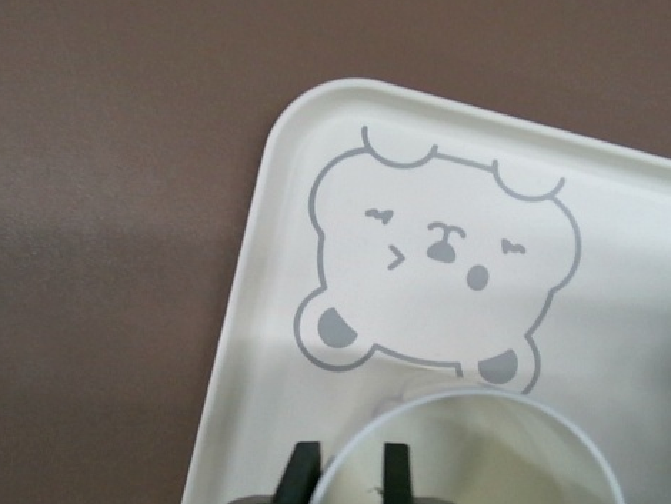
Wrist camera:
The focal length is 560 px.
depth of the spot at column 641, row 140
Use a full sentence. The distance between the lens and the spot at column 641, row 140 is 0.206 m.
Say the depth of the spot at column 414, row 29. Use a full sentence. From where the picture was taken, the spot at column 414, row 29 is about 0.211 m away.
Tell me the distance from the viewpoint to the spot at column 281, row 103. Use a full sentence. The z-distance from the camera to the spot at column 281, row 103 is 0.212 m.
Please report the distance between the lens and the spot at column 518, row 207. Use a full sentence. The estimated depth of the spot at column 518, row 207 from the camera is 0.204 m.
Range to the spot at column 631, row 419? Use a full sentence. The distance from the camera to the spot at column 631, row 419 comes out to 0.199 m.
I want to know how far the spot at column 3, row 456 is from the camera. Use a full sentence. The camera sees the spot at column 3, row 456 at a depth of 0.209 m.
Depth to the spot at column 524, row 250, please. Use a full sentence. The image puts the spot at column 524, row 250 at a depth of 0.203 m.
